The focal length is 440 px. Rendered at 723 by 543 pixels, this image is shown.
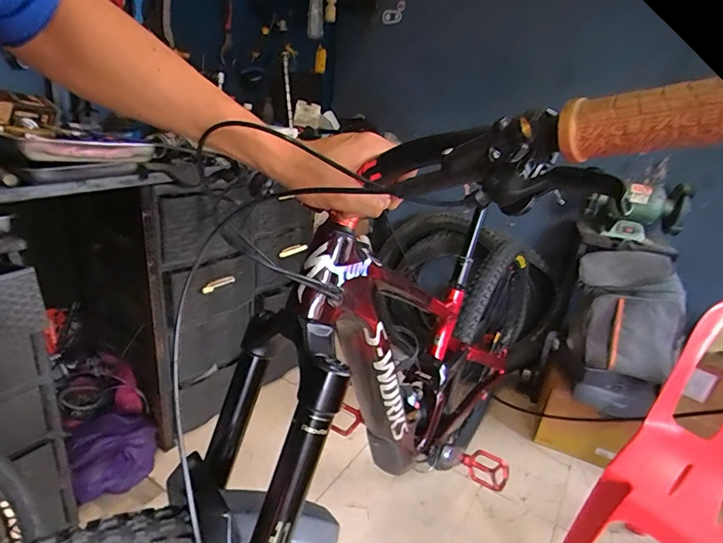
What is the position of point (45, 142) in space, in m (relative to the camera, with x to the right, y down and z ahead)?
(-0.591, -0.241, 0.819)

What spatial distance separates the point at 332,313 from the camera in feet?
1.570

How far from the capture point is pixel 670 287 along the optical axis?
1.352m

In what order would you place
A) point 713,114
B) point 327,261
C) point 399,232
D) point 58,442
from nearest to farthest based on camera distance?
point 713,114
point 327,261
point 58,442
point 399,232

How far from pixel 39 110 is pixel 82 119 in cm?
16.5

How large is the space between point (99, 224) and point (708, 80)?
138.5 cm

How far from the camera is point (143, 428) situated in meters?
1.324

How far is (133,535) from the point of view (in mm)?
406

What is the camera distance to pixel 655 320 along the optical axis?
1.321m

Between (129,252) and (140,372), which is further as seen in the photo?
(140,372)

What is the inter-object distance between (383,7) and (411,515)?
6.255 feet

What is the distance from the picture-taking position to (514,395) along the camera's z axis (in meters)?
1.788

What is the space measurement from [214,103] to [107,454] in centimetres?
119.6

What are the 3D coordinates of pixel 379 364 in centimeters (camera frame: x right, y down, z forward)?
(2.4, 12.8, 60.9)

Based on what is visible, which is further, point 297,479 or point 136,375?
point 136,375

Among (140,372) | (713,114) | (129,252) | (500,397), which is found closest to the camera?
(713,114)

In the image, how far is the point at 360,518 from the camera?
4.112 ft

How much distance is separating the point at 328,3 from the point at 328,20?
0.311 feet

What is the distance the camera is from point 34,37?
1.110 ft

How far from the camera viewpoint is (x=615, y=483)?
36.53 inches

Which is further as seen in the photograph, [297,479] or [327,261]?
[327,261]

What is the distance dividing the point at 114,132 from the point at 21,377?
637mm

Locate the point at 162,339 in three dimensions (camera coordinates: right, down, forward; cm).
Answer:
(-57.1, 19.5, 126.1)
